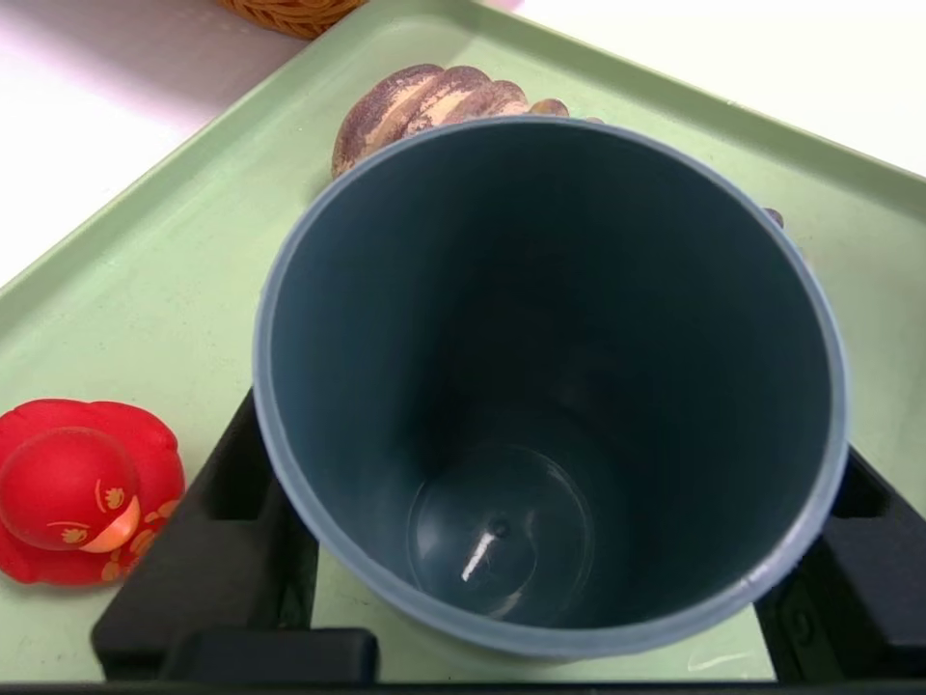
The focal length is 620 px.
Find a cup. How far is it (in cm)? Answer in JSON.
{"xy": [549, 385], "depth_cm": 14.9}
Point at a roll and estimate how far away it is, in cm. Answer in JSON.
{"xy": [425, 97], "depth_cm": 18.8}
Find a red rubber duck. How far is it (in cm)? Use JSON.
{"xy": [72, 492], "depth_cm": 12.8}
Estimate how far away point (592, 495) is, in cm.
15.9
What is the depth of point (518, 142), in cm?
9.8
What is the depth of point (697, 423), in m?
0.109
